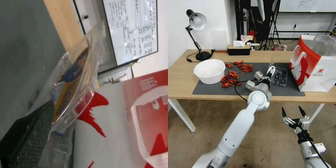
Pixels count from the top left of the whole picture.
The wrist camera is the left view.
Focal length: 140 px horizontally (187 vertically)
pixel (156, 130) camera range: 0.264 meters.
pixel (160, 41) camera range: 2.716 meters.
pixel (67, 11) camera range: 0.521 meters.
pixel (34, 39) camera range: 0.281 meters.
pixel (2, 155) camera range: 0.071 meters.
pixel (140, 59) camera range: 2.990 meters.
